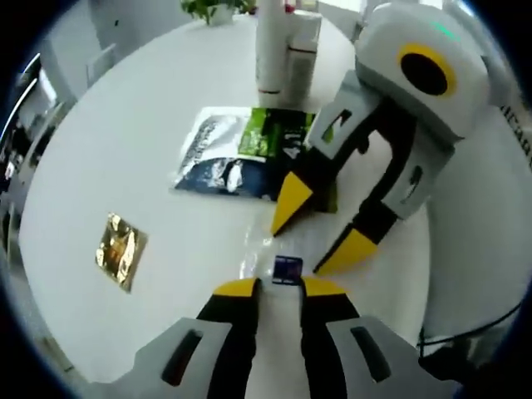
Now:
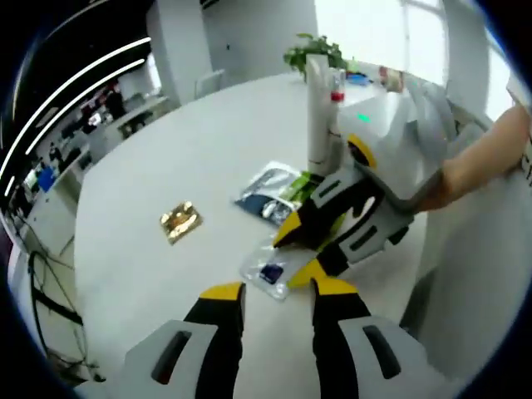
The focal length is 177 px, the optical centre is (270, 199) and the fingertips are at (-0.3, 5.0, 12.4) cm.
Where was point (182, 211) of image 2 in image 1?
[113, 234]
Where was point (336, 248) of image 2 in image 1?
[377, 207]
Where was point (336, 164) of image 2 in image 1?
[300, 89]
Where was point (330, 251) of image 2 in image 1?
[369, 212]
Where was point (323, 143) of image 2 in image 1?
[282, 64]
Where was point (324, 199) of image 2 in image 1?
[335, 143]
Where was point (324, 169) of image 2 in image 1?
[284, 98]
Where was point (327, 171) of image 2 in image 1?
[289, 101]
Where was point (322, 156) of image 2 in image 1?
[280, 82]
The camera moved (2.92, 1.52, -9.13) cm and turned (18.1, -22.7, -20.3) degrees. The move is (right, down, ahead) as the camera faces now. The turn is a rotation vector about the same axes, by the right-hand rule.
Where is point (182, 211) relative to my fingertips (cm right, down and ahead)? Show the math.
Same point in image 1: (113, 234)
Lens distortion: too large to triangulate
Depth by eye ≈ 26.5 cm
Right of the camera ≈ -14.5 cm
Down from the camera ≈ 2.0 cm
Offset = (right, down, depth) − fingertips = (-14.5, 2.0, 26.5) − (-0.3, 5.0, 12.4) = (-14.2, -3.0, 14.1) cm
Between the fingers? no
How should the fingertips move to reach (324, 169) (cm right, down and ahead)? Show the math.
Same point in image 1: (284, 98)
Lens distortion: significant, but it mostly cancels in the depth
With the camera's turn undone = (284, 98) rotated by (-18.1, 22.7, 20.3) degrees = (381, 177)
Shift in x = 381 − 324 = 57 px
Pixels from centre = 381 − 270 = 111 px
Depth = (focal length × move right − pixels from centre × move ahead) / shift = (177 × 2.92 − 111 × (-9.13)) / 57 = (516.84 − (-1013.43)) / 57 = 1530.27 / 57 = 26.8 cm
Right of the camera ≈ 8.5 cm
Down from the camera ≈ -4.7 cm
Offset = (right, down, depth) − fingertips = (8.5, -4.7, 26.8) − (-0.3, 5.0, 12.4) = (8.8, -9.7, 14.4) cm
Between the fingers? no
